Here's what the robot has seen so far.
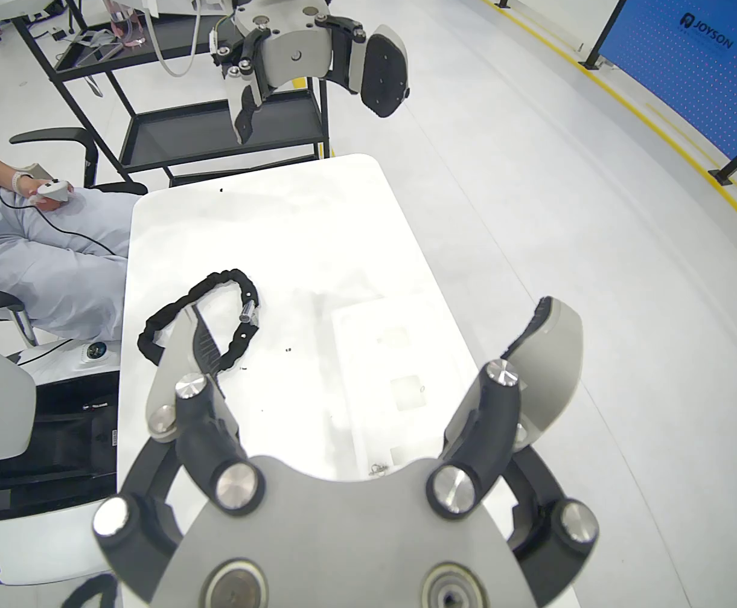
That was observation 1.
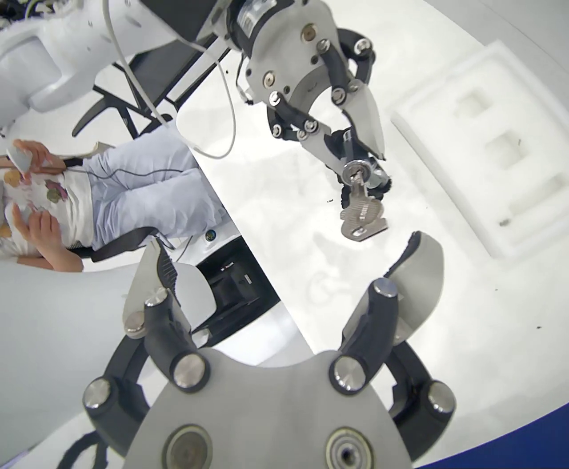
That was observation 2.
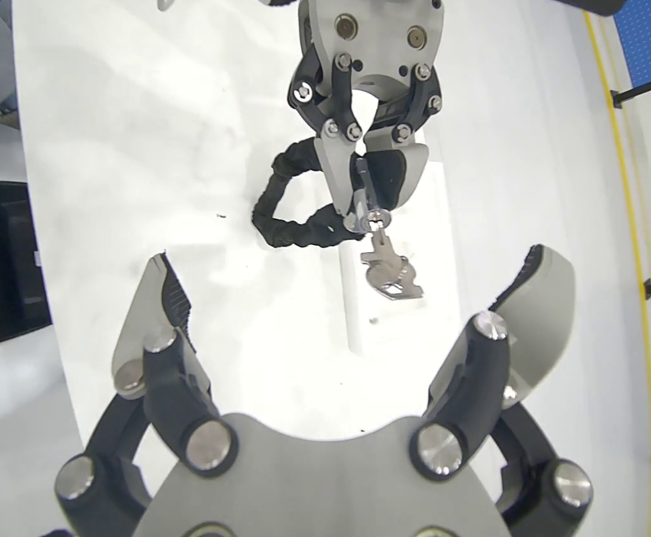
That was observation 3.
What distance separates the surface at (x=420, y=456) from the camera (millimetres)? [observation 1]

436

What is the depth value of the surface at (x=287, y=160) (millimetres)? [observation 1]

1330

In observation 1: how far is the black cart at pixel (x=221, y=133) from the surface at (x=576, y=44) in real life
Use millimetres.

3191

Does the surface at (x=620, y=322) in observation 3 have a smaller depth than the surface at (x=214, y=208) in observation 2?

No.

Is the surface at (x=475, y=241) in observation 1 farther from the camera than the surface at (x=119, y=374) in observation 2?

Yes.

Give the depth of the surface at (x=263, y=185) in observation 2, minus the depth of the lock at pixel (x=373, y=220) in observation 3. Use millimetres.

322

